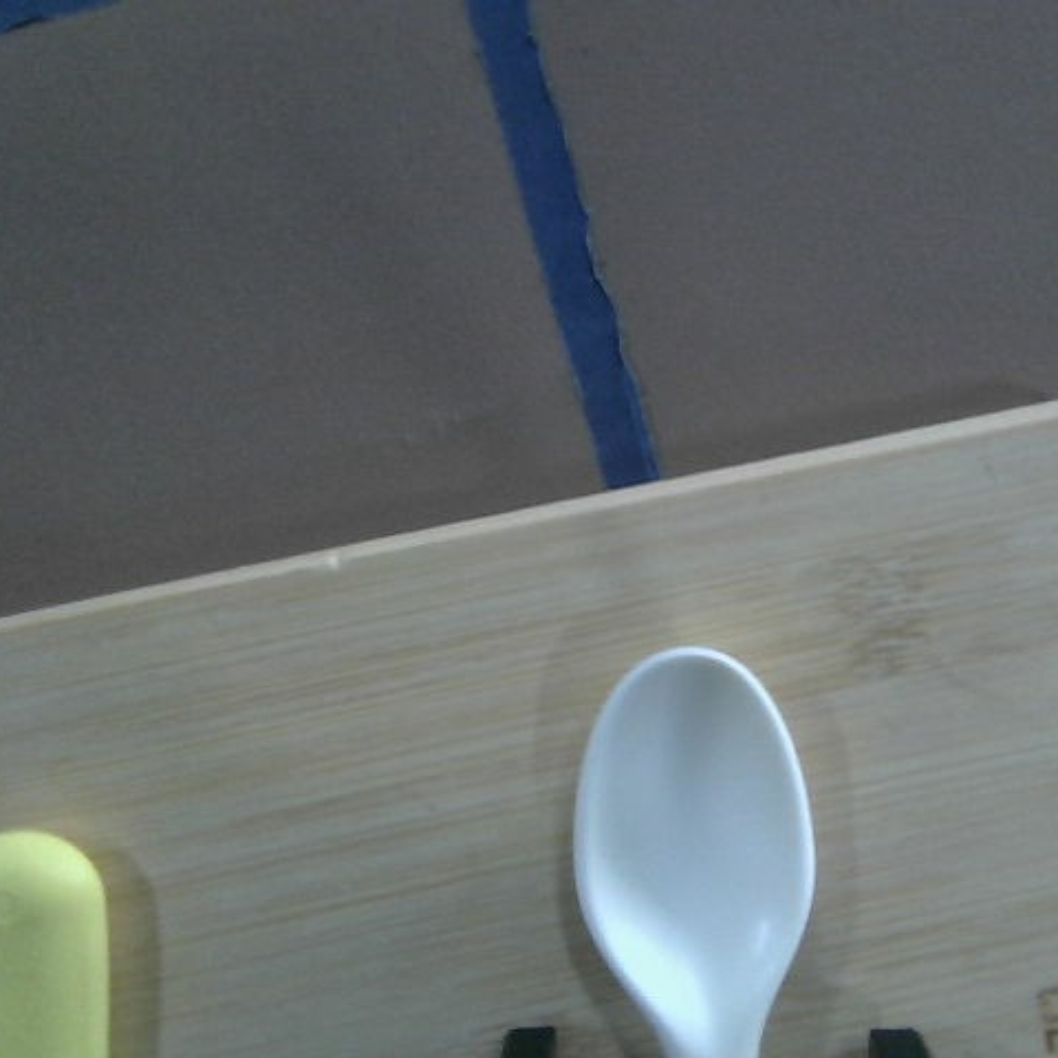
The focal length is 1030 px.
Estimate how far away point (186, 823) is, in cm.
14.9
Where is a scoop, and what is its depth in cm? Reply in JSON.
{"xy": [693, 825], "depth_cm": 14.7}
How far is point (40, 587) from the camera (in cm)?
16.0
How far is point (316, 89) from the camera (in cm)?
16.1
